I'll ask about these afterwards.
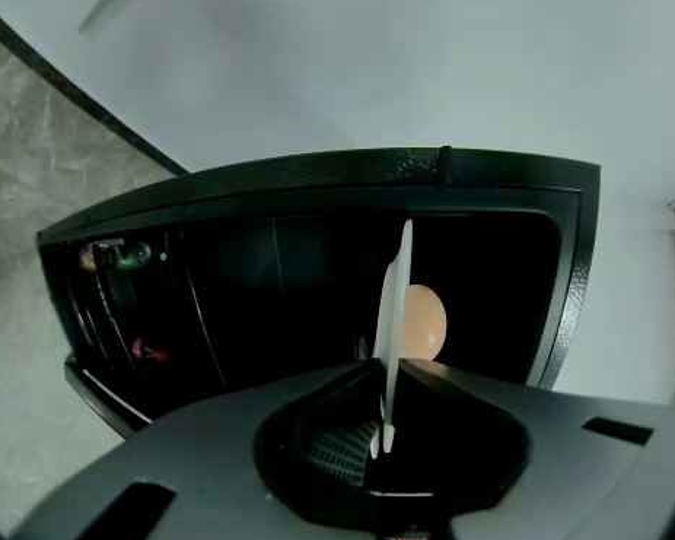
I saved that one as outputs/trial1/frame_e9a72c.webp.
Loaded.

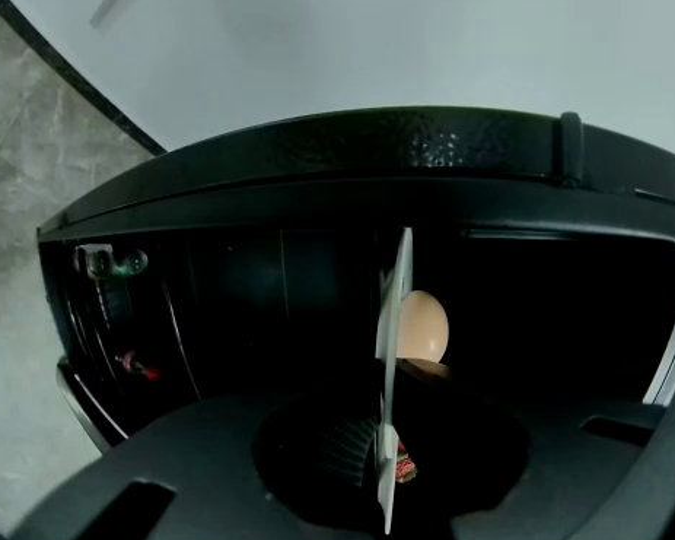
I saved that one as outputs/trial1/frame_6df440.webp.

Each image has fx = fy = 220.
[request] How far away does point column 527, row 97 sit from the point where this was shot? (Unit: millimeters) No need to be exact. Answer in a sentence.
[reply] The range from the camera to point column 527, row 97 is 269 millimeters.
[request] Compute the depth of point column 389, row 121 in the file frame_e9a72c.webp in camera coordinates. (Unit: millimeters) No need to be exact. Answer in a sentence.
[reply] Relative to the camera, point column 389, row 121 in the file frame_e9a72c.webp sits at a depth of 496 millimeters.
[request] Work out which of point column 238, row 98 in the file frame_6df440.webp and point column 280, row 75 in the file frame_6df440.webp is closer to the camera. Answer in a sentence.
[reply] Out of point column 238, row 98 in the file frame_6df440.webp and point column 280, row 75 in the file frame_6df440.webp, closest to the camera is point column 280, row 75 in the file frame_6df440.webp.
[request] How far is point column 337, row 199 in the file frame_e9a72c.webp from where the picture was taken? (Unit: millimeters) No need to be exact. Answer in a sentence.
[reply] The distance between the lens and point column 337, row 199 in the file frame_e9a72c.webp is 121 millimeters.
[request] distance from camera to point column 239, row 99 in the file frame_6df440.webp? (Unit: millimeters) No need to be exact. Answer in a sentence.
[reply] Point column 239, row 99 in the file frame_6df440.webp has a depth from the camera of 430 millimeters.
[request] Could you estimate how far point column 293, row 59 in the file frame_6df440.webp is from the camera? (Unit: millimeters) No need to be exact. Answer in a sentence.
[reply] Measured from the camera, point column 293, row 59 in the file frame_6df440.webp is 336 millimeters away.
